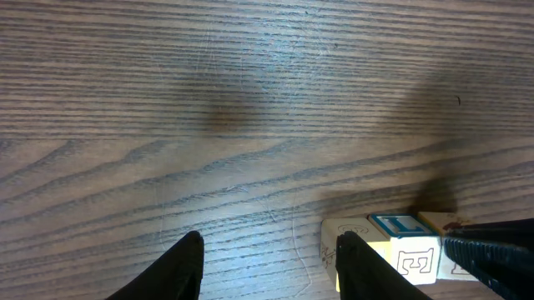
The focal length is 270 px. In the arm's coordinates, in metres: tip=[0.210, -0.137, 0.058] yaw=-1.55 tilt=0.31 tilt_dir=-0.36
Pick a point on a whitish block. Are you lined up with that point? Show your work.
Whitish block: at (442, 221)
Going straight down, the gripper lands at: (253, 187)
Gap right in the picture ~ 0.116 m
Gap up in the picture ~ -0.019 m
Picture right, in the arm's axes = (cos(yaw), sin(yaw)) = (cos(-1.55), sin(-1.55)) = (0.021, -1.000)
Picture up, in the arm's axes = (-sin(yaw), cos(yaw)) = (1.000, 0.021)
Move = gap right * picture right + gap up * picture up = 0.116 * (0.021, -1.000) + (-0.019) * (1.000, 0.021) = (-0.017, -0.116) m
Target = tip + move = (0.210, -0.137) + (-0.017, -0.116) = (0.193, -0.253) m
Length of the move = sqrt((-0.017)**2 + (-0.116)**2) = 0.117 m
Lined up (within 0.02 m)? 0.117 >= 0.02, so no
